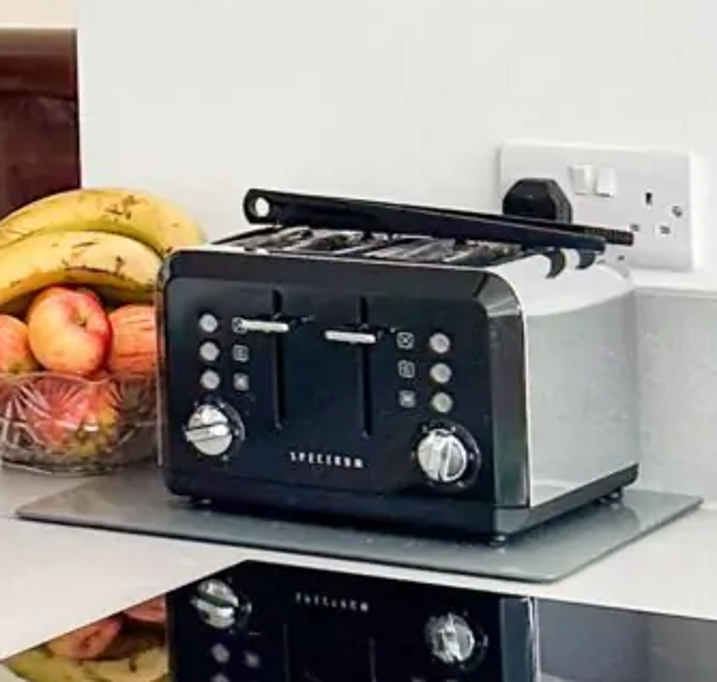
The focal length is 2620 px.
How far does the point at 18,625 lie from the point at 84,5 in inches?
22.9

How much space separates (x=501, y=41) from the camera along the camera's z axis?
1644 mm

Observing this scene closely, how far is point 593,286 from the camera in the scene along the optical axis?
1.54m

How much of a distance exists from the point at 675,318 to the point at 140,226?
0.36 metres

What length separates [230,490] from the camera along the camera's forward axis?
1.57 metres

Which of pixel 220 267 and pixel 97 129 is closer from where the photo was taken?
pixel 220 267

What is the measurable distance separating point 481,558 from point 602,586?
0.08 m

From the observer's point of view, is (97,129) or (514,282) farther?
(97,129)

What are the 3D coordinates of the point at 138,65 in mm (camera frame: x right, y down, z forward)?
(-151, -189, 1806)

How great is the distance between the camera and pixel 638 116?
1609 mm

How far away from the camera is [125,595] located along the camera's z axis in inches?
56.6

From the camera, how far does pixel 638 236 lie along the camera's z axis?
1.61 metres

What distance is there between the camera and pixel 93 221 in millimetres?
1726

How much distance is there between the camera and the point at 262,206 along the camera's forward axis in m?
1.64

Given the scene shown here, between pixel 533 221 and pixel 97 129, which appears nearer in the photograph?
pixel 533 221

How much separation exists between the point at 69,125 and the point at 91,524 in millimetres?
2188

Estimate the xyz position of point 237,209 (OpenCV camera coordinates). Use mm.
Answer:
(-82, -89, 1779)

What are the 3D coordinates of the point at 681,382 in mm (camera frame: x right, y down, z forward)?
(196, 26, 1600)

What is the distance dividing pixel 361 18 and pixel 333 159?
9 cm

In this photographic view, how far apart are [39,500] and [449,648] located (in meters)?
0.40

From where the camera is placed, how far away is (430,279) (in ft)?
4.83
